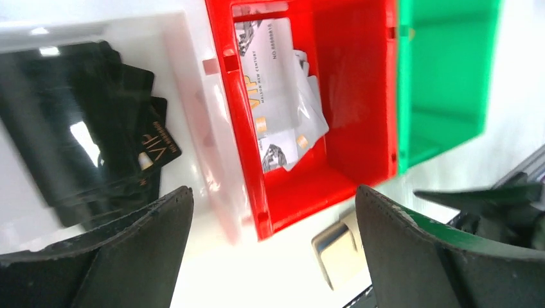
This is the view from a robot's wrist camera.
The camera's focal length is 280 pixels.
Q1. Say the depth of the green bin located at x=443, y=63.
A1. 265 mm or so.

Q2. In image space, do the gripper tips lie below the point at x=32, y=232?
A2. No.

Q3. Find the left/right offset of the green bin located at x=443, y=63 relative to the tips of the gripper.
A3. About 163 mm to the right.

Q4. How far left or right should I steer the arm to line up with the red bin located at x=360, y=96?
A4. Estimate: 66 mm to the right.

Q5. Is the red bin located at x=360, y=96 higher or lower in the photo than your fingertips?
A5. The red bin located at x=360, y=96 is higher in the photo.

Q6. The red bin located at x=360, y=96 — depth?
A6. Estimated at 211 mm.

